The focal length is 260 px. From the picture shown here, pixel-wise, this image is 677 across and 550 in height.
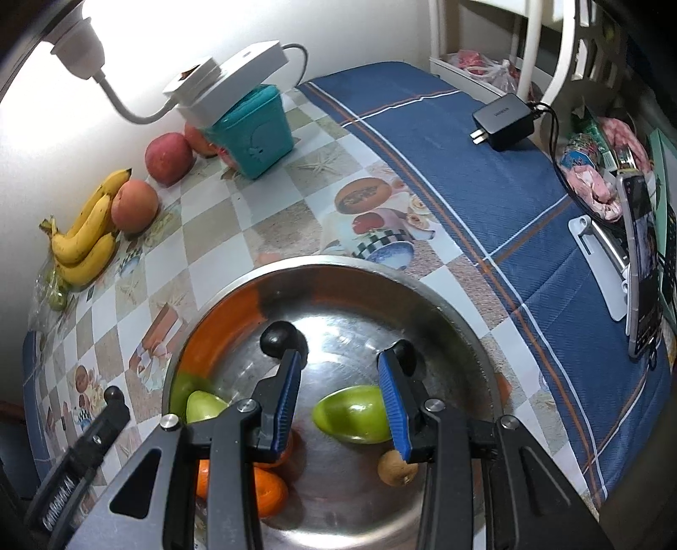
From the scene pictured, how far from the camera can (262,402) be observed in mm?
81

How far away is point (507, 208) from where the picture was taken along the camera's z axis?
0.640 feet

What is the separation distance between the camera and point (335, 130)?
0.875 ft

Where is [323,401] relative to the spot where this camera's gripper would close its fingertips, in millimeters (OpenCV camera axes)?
(-9, 30, 17)

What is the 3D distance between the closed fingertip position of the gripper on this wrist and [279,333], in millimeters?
58

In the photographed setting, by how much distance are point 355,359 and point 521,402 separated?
0.426ft

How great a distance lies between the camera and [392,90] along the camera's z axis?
0.29 m

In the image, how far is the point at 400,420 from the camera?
75 millimetres

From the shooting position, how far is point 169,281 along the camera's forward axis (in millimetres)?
231

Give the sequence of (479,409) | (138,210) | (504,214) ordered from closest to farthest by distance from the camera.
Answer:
(479,409) → (504,214) → (138,210)

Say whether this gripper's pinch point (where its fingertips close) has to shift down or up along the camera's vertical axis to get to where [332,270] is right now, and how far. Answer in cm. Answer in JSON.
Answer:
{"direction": "up", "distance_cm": 5.0}

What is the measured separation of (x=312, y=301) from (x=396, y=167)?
0.15 meters

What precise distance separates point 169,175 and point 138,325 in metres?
0.20

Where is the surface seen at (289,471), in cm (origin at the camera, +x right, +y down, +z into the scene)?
(-3.5, 13.2, 15.4)

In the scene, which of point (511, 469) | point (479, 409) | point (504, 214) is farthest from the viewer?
point (504, 214)

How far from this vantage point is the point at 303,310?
190 millimetres

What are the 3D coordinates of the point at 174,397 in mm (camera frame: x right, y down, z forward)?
(-124, 81, 158)

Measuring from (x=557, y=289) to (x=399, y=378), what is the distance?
0.588 feet

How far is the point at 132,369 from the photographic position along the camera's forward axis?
0.20 metres

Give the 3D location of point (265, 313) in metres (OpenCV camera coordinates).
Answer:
(-0.054, 0.017, 0.190)

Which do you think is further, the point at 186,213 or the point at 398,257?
the point at 186,213

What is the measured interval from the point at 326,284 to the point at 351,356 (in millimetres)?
54

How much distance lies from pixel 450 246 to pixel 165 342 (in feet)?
0.89

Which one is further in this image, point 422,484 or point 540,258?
point 540,258

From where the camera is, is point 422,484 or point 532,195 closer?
point 422,484

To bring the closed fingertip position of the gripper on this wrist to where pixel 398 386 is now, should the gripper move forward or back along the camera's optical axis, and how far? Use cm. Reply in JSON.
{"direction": "back", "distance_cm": 3.9}

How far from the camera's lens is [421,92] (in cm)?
28.1
